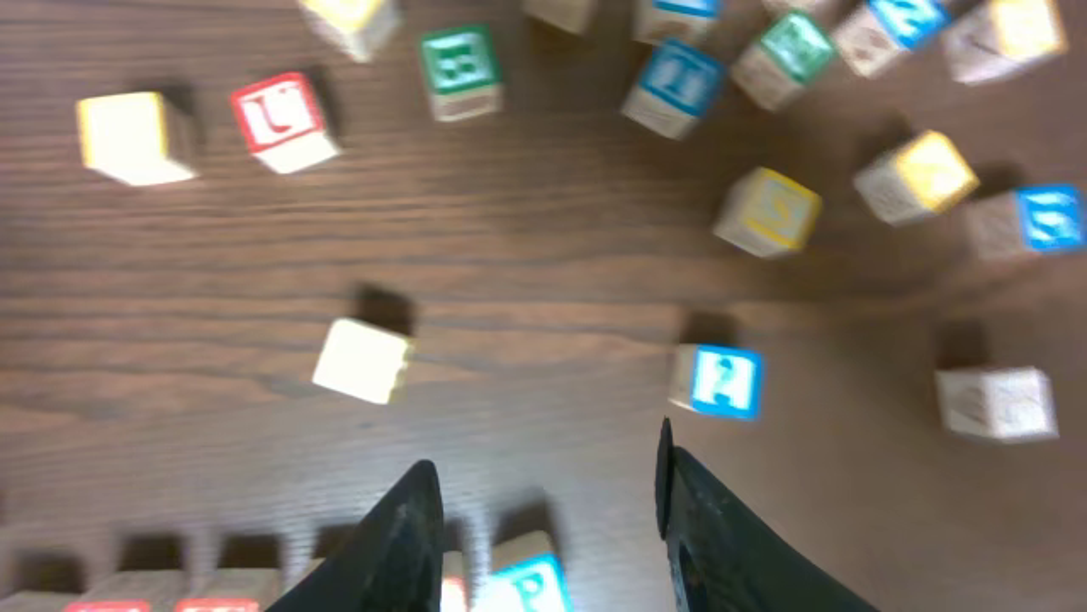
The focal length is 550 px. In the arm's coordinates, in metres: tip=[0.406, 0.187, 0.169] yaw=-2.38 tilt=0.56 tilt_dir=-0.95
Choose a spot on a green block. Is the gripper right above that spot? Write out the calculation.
Green block: pixel (459, 50)
Going straight down, the gripper lands at: (509, 420)
Offset right in the picture ≈ -0.025 m
Offset up in the picture ≈ 0.166 m
Picture right, in the arm's axes = (cos(yaw), sin(yaw)) = (cos(-2.38), sin(-2.38)) = (-0.724, -0.690)
Picture up, in the arm's axes = (-sin(yaw), cos(yaw)) = (0.690, -0.724)
Move = offset right × picture right + offset up × picture up = -0.025 × (-0.724, -0.690) + 0.166 × (0.690, -0.724) = (0.133, -0.103) m
New position = tip + move = (0.406, 0.187) + (0.133, -0.103) = (0.539, 0.084) m
Distance to move = √(0.133² + (-0.103)²) = 0.168 m
Lined up (within 0.02 m)? 0.168 ≥ 0.02, so no
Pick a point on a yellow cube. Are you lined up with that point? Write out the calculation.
Yellow cube: pixel (771, 206)
Going straight down, the gripper lands at: (509, 420)
Offset right in the picture ≈ 0.120 m
Offset up in the picture ≈ 0.100 m
Picture right, in the arm's axes = (cos(yaw), sin(yaw)) = (cos(-2.38), sin(-2.38)) = (-0.724, -0.690)
Picture up, in the arm's axes = (-sin(yaw), cos(yaw)) = (0.690, -0.724)
Move = offset right × picture right + offset up × picture up = 0.120 × (-0.724, -0.690) + 0.100 × (0.690, -0.724) = (-0.018, -0.155) m
New position = tip + move = (0.406, 0.187) + (-0.018, -0.155) = (0.388, 0.032) m
Distance to move = √((-0.018)² + (-0.155)²) = 0.156 m
Lined up (within 0.02 m)? 0.156 ≥ 0.02, so no
